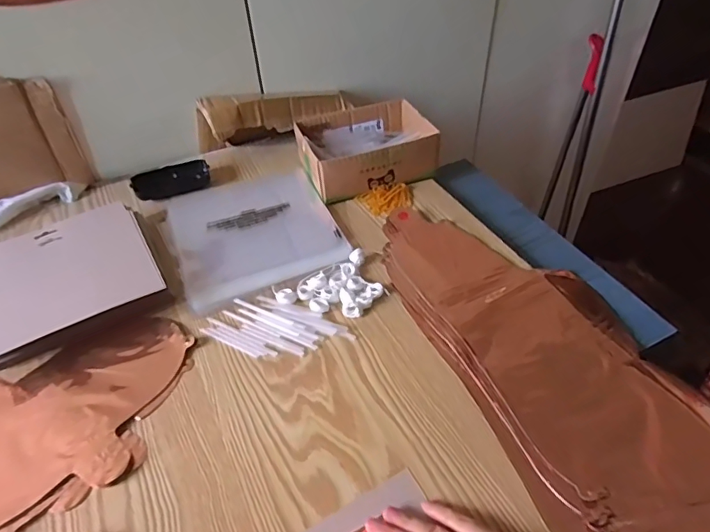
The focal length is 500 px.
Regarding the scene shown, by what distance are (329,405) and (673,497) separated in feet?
1.00

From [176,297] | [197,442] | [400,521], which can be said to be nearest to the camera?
[400,521]

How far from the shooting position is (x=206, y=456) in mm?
459

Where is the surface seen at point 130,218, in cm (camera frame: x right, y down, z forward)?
(-29.3, -6.2, 65.2)

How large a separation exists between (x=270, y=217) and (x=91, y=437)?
0.34 meters

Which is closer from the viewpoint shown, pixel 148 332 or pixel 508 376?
pixel 508 376

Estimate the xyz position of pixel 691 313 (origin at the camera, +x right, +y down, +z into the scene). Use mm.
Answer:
(567, 80, 841)

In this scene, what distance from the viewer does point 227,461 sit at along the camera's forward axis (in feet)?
1.49

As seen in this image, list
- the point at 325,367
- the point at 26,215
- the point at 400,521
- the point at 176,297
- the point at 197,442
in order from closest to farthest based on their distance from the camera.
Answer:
the point at 400,521, the point at 197,442, the point at 325,367, the point at 176,297, the point at 26,215

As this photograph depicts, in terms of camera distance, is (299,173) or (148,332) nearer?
(148,332)

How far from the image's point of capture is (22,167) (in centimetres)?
73.3

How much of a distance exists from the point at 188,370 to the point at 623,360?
0.46 meters

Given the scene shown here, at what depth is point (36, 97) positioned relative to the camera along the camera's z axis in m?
0.67

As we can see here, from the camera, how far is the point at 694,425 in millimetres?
470

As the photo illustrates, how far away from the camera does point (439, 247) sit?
630 millimetres

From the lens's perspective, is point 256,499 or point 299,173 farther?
point 299,173

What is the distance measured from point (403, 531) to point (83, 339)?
0.41 metres

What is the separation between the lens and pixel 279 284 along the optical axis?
600 millimetres

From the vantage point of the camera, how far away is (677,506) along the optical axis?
16.20 inches

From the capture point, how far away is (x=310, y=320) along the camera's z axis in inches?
22.01

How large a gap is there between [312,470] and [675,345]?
0.69m

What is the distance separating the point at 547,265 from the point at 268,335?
0.37 metres

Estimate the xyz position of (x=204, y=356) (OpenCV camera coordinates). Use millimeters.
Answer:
(-162, 97, 537)
